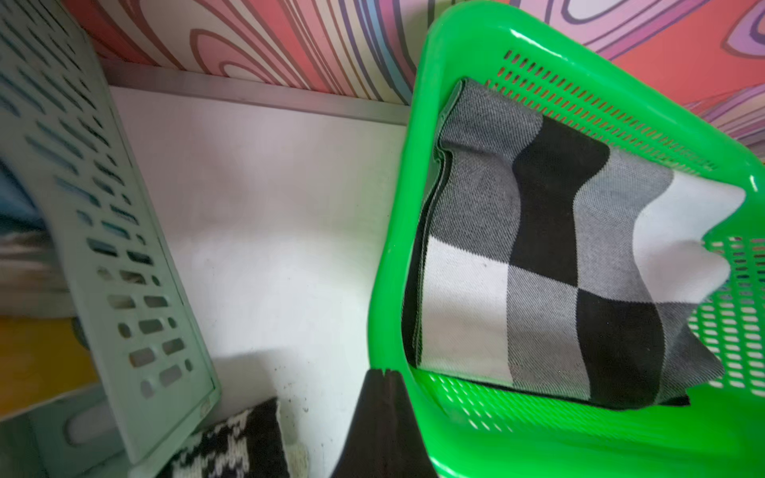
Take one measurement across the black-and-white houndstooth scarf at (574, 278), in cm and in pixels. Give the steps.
Actual size ≈ 20.4 cm
Edges: (551, 395), (602, 143)
Apparent size = √((602 - 551)² + (395 - 143)²) = 257 px
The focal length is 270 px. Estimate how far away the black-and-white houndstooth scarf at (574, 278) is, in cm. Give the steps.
Distance = focal length · actual size / apparent size = 270 · 20.4 / 257 = 21.4 cm
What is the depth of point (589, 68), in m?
0.188
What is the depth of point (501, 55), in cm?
18.6
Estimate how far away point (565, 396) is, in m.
0.206
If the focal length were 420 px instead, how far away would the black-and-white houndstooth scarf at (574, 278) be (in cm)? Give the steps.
Distance = focal length · actual size / apparent size = 420 · 20.4 / 257 = 33.3 cm
